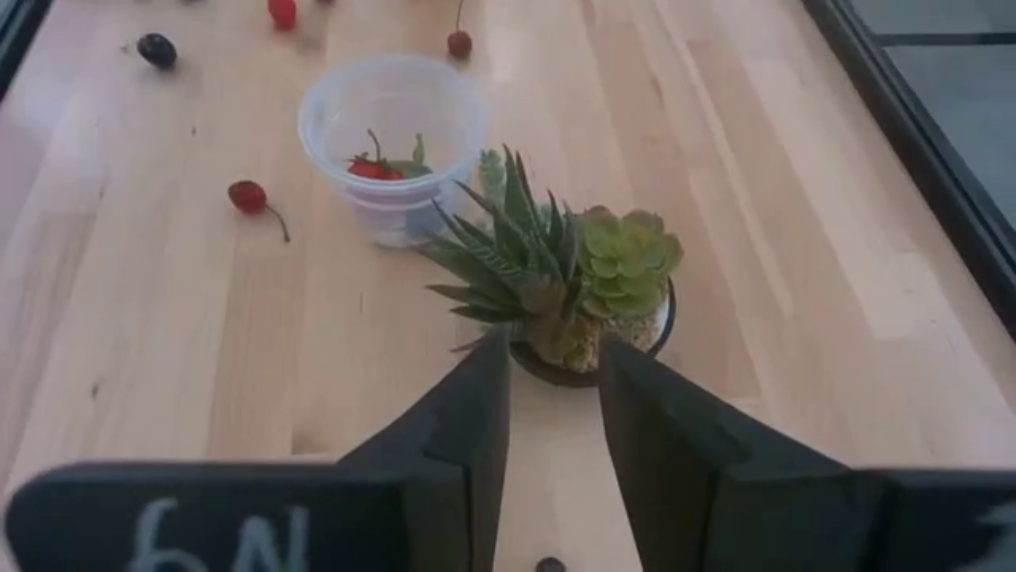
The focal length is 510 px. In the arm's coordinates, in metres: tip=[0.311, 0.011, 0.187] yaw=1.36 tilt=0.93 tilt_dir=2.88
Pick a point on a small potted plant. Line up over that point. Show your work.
Small potted plant: at (562, 270)
Where the gripper would land: (504, 516)
Offset right in the picture ≈ 0.022 m
Offset up in the picture ≈ 0.094 m
Picture right, in the arm's axes = (cos(yaw), sin(yaw)) = (cos(1.36), sin(1.36)) = (0.209, 0.978)
Picture up, in the arm's axes = (-sin(yaw), cos(yaw)) = (-0.978, 0.209)
Move = offset right · picture right + offset up · picture up = 0.022 · (0.209, 0.978) + 0.094 · (-0.978, 0.209) = (-0.087, 0.041) m
Target = tip + move = (0.311, 0.011) + (-0.087, 0.041) = (0.224, 0.052) m
Length of the move = √((-0.087)² + 0.041²) = 0.096 m
Lined up before the move (within 0.02 m)? 0.096 ≥ 0.02, so no
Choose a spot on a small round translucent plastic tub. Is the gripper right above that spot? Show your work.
Small round translucent plastic tub: at (400, 94)
Where the gripper would land: (504, 516)
Offset right in the picture ≈ -0.074 m
Offset up in the picture ≈ 0.249 m
Picture right, in the arm's axes = (cos(yaw), sin(yaw)) = (cos(1.36), sin(1.36)) = (0.209, 0.978)
Picture up, in the arm's axes = (-sin(yaw), cos(yaw)) = (-0.978, 0.209)
Move = offset right · picture right + offset up · picture up = -0.074 · (0.209, 0.978) + 0.249 · (-0.978, 0.209) = (-0.259, -0.020) m
Target = tip + move = (0.311, 0.011) + (-0.259, -0.020) = (0.052, -0.009) m
Length of the move = √((-0.259)² + (-0.020)²) = 0.260 m
Lined up (within 0.02 m)? 0.260 ≥ 0.02, so no
